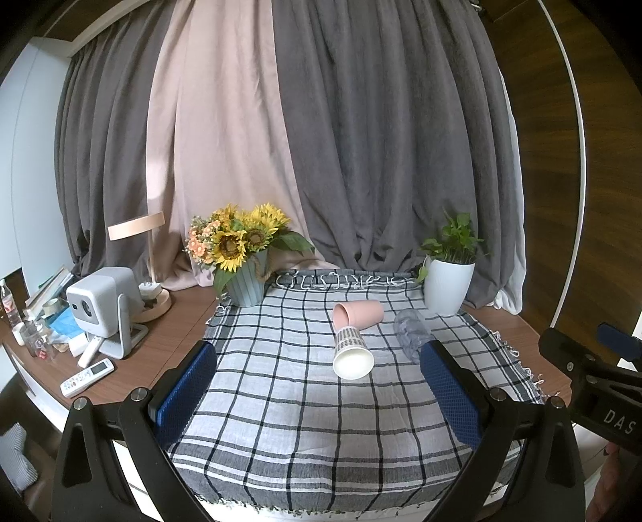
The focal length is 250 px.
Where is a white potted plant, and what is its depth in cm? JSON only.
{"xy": [447, 283], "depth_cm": 56.7}
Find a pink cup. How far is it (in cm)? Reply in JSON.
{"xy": [358, 313], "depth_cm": 53.4}
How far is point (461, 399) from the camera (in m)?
0.07
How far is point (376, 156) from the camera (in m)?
0.65
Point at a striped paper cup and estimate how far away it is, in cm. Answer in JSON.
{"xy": [352, 353], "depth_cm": 40.7}
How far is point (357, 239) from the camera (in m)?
0.74
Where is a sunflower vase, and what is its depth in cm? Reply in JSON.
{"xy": [244, 281], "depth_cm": 63.0}
